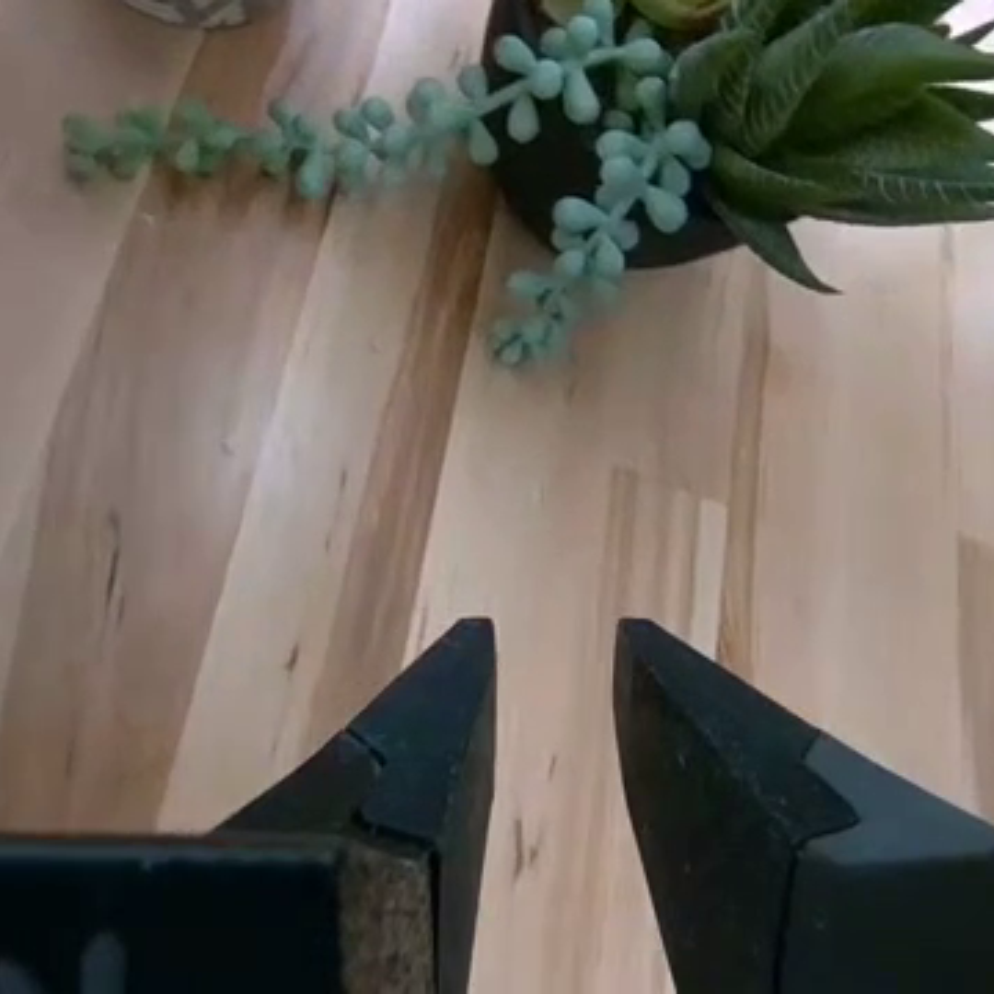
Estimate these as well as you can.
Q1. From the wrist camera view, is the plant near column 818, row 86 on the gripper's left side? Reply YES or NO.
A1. NO

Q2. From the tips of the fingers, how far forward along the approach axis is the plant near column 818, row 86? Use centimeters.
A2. Roughly 10.1 centimeters ahead of the tips.

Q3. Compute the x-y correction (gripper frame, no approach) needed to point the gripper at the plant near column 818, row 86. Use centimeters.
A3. The gripper should go 5.7 centimeters right and 7.4 centimeters up.

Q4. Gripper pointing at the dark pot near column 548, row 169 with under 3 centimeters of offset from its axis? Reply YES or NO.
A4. NO

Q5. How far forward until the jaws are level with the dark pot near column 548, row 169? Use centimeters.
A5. Something like 13.7 centimeters.

